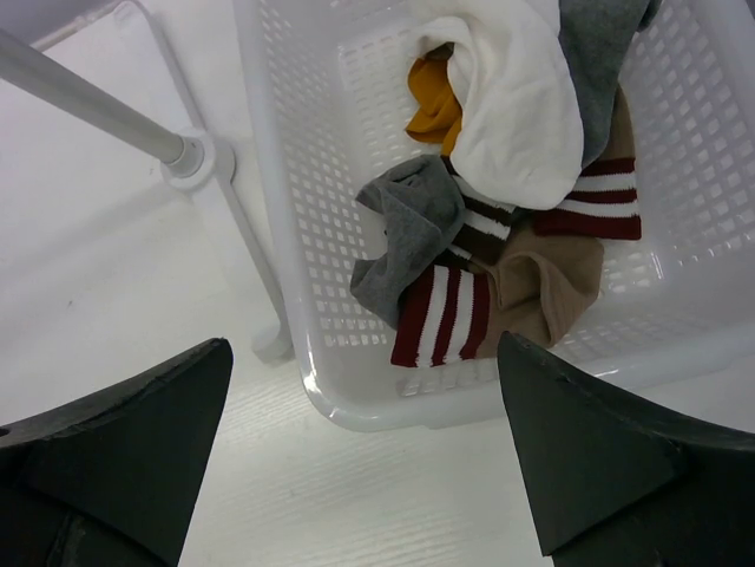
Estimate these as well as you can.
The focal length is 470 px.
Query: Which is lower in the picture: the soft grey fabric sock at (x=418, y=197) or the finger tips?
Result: In the picture, the finger tips appear lower than the soft grey fabric sock at (x=418, y=197).
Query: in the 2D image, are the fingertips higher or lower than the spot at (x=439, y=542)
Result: In the 2D image, the fingertips appear higher than the spot at (x=439, y=542).
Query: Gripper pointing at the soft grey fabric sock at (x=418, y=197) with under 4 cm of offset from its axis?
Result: no
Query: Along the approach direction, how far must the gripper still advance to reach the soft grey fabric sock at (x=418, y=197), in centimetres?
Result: The soft grey fabric sock at (x=418, y=197) is 15.5 cm ahead.
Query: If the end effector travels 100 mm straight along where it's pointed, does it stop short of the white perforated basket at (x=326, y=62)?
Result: yes
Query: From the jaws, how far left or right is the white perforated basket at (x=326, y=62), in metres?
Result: 0.038 m to the left or so.
